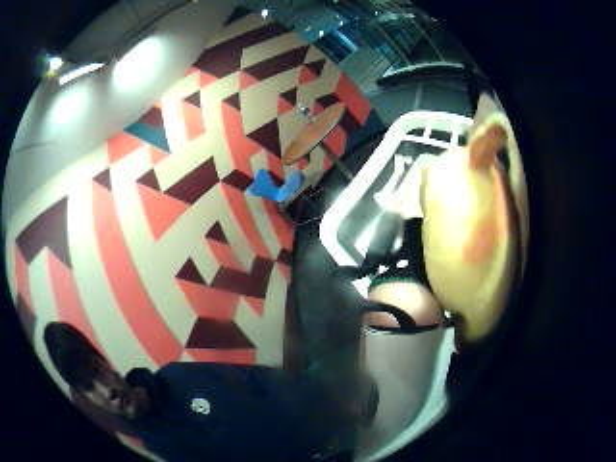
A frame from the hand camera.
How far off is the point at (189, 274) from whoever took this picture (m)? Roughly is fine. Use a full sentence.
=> The z-distance from the camera to the point at (189, 274) is 1.05 m.
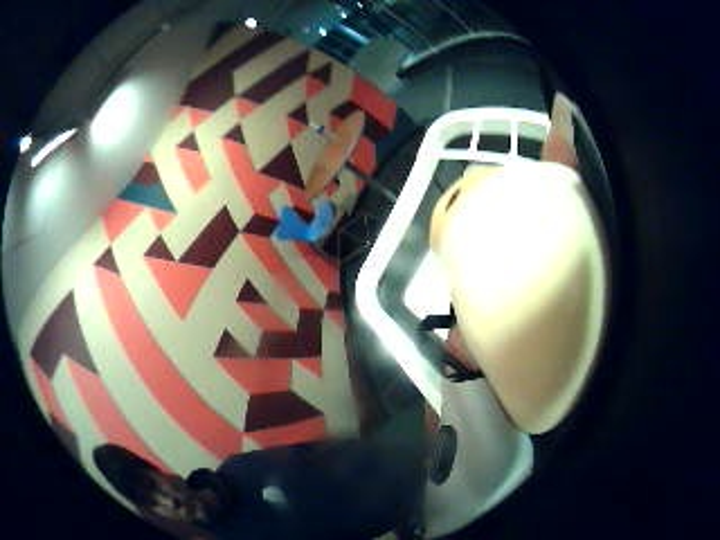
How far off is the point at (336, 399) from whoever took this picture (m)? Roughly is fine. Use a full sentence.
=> The z-distance from the camera to the point at (336, 399) is 1.13 m.
